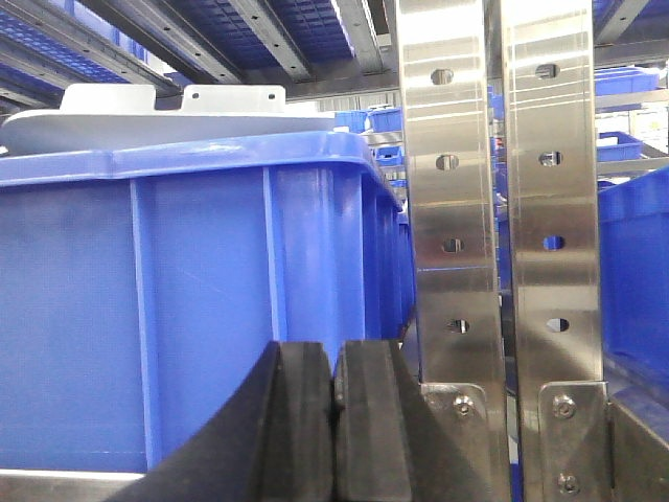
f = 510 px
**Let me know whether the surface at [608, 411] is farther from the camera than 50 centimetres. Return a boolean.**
False

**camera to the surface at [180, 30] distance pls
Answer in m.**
0.836 metres.

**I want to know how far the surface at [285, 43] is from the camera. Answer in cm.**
88.8 centimetres.

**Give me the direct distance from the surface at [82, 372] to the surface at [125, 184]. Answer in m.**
0.103 metres.

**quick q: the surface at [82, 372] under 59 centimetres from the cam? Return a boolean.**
True

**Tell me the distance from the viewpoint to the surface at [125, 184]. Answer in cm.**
26.4 centimetres.

